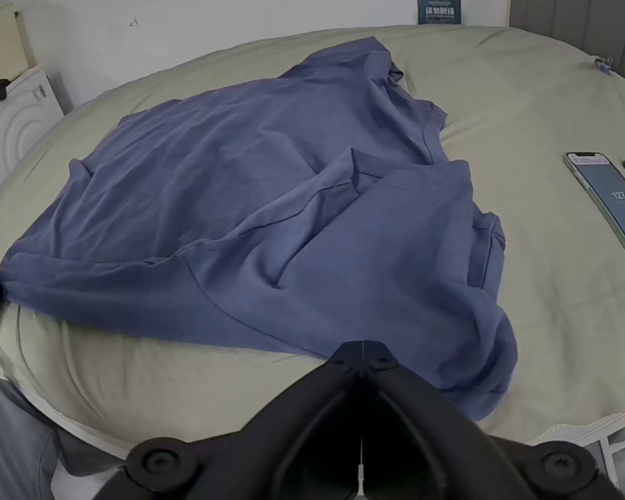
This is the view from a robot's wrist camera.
Prompt: Which is nearer to the camera, would you say: the spot at pixel (262, 15) or the spot at pixel (426, 189)?
Response: the spot at pixel (426, 189)

Prompt: In three-dimensional space, how far apart are the spot at pixel (426, 189) and the spot at pixel (197, 123), in mm?
Response: 358 mm

Prompt: What depth would a depth sensor at the camera report for the spot at pixel (248, 288), in mm?
Response: 189 mm

